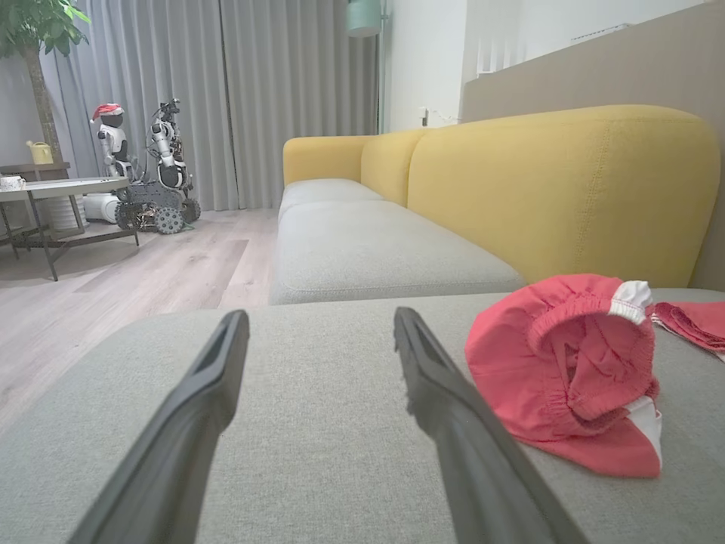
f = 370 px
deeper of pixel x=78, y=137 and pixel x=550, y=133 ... Pixel x=78, y=137.
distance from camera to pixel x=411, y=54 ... 264 centimetres.
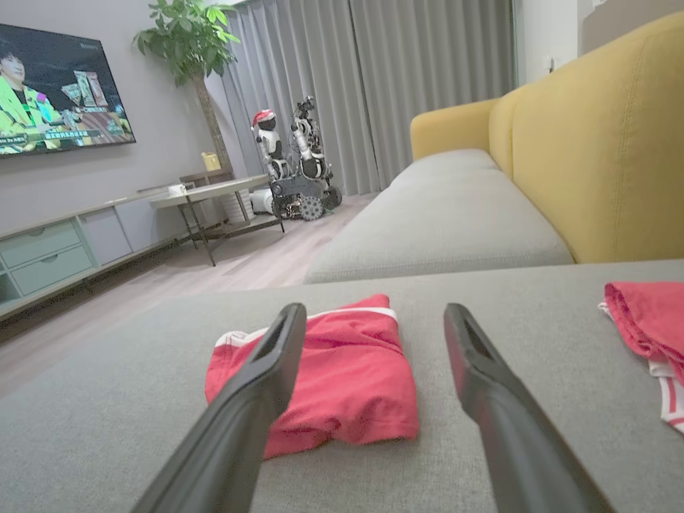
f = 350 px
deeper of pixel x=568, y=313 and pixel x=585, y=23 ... Pixel x=585, y=23.
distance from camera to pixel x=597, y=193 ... 56 centimetres.
